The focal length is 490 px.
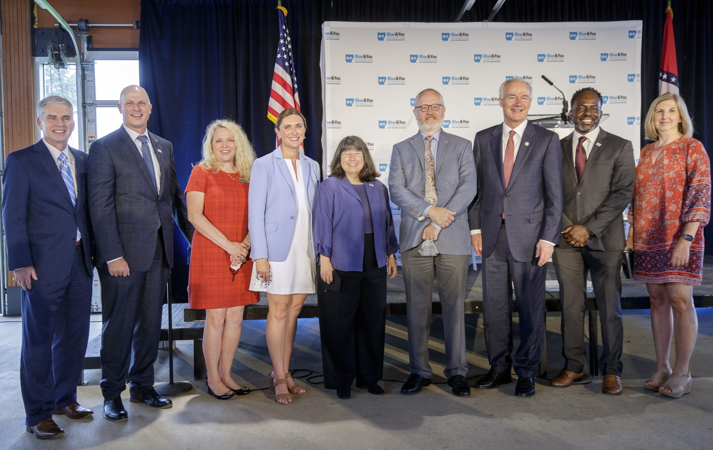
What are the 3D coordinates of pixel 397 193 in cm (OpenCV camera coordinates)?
(25, -19, 297)

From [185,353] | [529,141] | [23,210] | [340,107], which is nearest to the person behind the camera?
[23,210]

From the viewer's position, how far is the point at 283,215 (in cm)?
280

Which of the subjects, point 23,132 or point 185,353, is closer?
point 185,353

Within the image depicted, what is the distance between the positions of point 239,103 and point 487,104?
110 inches

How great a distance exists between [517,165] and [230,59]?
3997mm

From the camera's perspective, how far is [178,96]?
5.63m

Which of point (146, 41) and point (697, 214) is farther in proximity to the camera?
point (146, 41)

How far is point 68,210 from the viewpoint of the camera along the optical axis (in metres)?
2.52

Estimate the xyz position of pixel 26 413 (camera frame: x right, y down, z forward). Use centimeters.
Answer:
(-164, 94, 243)

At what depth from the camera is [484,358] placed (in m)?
3.76

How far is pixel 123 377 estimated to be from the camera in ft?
8.87

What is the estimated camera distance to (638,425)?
95.4 inches

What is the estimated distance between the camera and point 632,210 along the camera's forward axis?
303 centimetres

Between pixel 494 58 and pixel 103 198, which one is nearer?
pixel 103 198

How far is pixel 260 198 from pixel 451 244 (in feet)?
3.73

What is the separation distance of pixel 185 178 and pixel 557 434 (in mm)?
4705

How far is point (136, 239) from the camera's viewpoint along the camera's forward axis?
8.77 feet

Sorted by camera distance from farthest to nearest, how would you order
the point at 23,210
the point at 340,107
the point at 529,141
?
the point at 340,107, the point at 529,141, the point at 23,210

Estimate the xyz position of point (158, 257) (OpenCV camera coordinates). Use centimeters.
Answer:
(-113, 18, 279)

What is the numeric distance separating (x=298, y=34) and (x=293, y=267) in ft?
12.5

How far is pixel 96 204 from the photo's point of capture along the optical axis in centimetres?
258

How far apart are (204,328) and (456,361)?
5.07 feet
